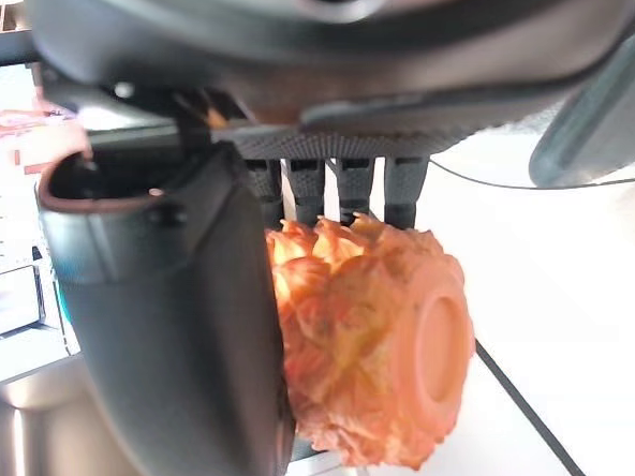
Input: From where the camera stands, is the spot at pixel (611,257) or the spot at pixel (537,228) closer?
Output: spot at pixel (611,257)
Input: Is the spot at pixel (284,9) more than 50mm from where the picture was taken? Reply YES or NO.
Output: NO.
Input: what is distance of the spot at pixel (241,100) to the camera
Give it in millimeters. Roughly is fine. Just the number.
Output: 50
